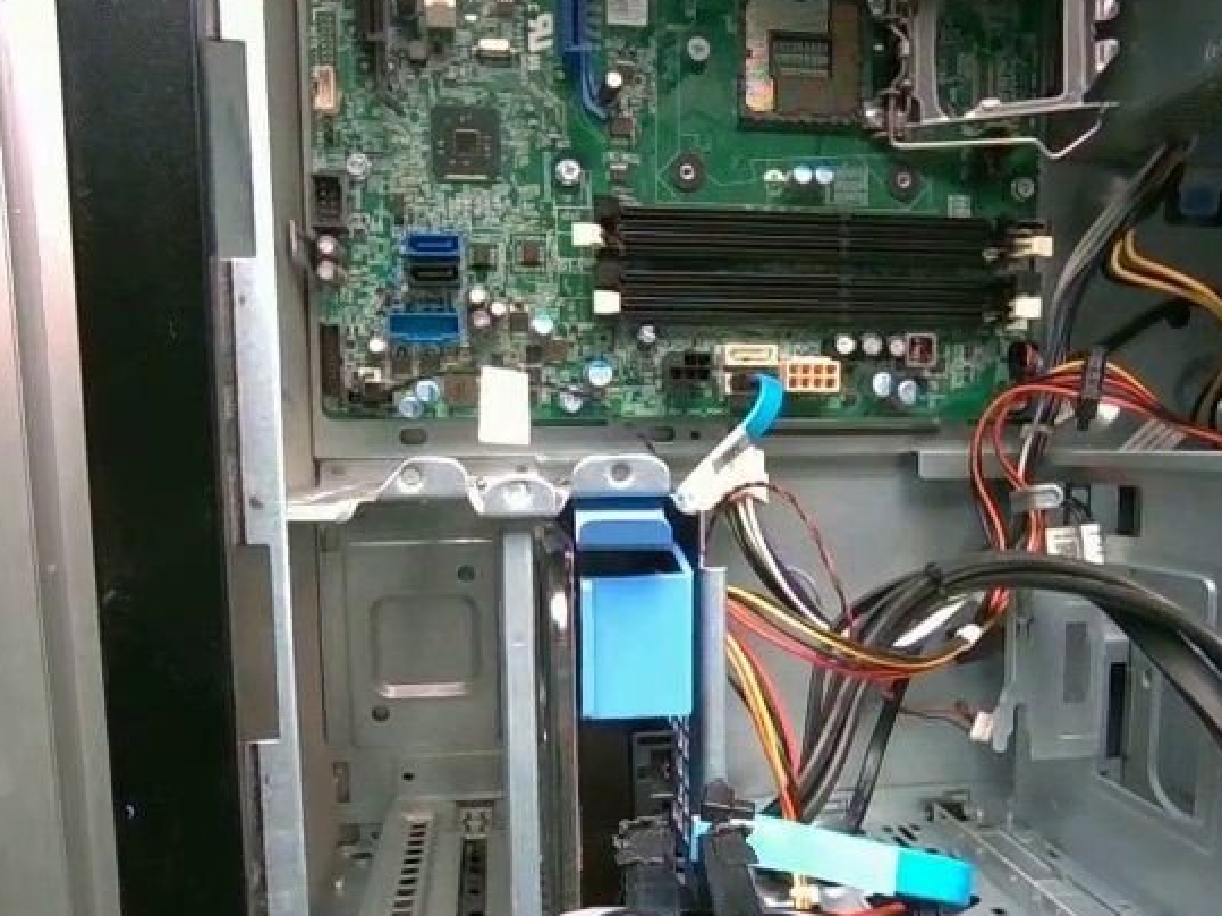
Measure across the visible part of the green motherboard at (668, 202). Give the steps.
Actual size ≈ 25.0 cm
Endpoints: (311, 202), (1032, 202)
Apparent size = 1032 - 311 = 721 px
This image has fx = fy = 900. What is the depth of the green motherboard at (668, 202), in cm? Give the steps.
Depth = focal length × actual size / apparent size = 900 × 25.0 / 721 = 31.2 cm
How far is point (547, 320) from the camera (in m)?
0.298
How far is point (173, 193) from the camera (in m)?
0.133
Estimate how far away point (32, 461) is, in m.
0.299
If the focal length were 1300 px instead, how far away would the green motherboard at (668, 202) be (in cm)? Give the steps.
Depth = focal length × actual size / apparent size = 1300 × 25.0 / 721 = 45.1 cm
